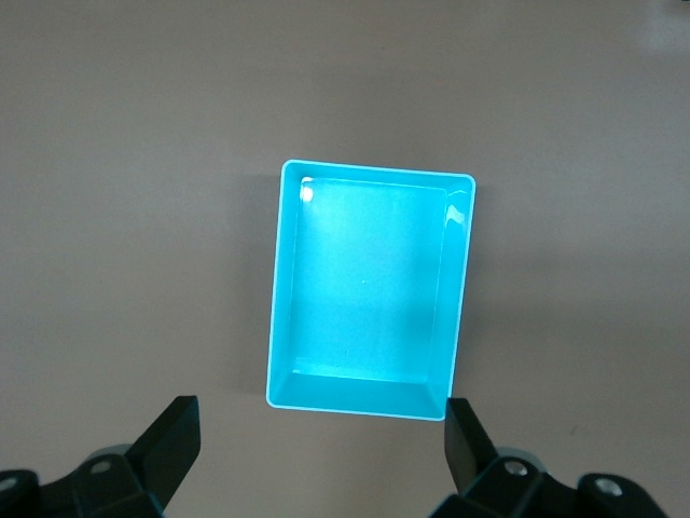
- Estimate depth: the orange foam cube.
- There isn't an orange foam cube in this view.
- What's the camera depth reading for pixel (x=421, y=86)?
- Roughly 60.4cm.
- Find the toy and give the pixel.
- This photo doesn't show any toy.
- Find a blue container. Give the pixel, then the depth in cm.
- (x=281, y=323), 59.2cm
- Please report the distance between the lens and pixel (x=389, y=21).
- Roughly 59.5cm.
